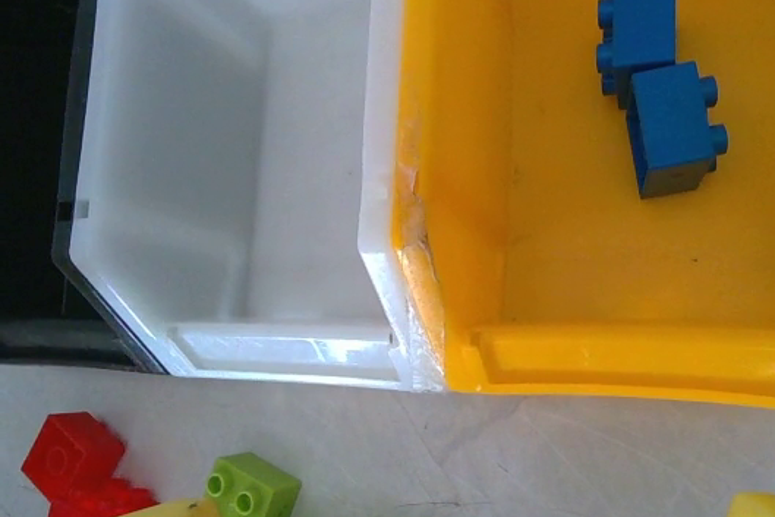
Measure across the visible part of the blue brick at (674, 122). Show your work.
Physical span ≈ 4.0 cm
Edge pixels: (664, 68), (688, 189)
Apparent span = √((688 - 664)² + (189 - 68)²) = 123 px
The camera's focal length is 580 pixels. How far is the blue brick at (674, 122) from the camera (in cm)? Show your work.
Distance from the camera = focal length × physical span / apparent span = 580 × 4.0 / 123 = 18.9 cm
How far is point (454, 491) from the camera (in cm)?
22.1
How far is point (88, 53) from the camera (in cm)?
20.3
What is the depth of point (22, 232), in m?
0.285
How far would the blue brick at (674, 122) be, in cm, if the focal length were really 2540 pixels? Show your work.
Distance from the camera = focal length × physical span / apparent span = 2540 × 4.0 / 123 = 82.6 cm
